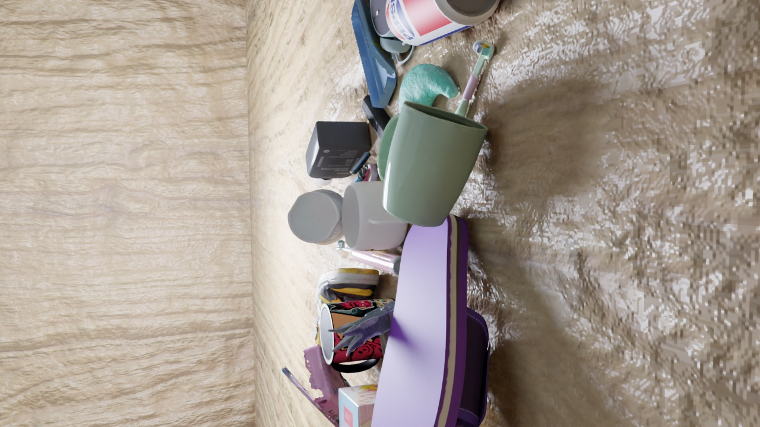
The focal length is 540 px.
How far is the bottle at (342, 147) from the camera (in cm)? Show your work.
Edges: (306, 150), (370, 150)
Physical span across the view ≈ 10.6 cm
Span in the image = 370 - 306 = 64 px
Depth = focal length * physical span / span in the image = 540 * 10.6 / 64 = 89.4 cm
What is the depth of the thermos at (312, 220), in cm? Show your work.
Edges: (319, 189), (319, 244)
Physical span across the view ≈ 8.7 cm
Span in the image = 244 - 189 = 55 px
Depth = focal length * physical span / span in the image = 540 * 8.7 / 55 = 85.4 cm
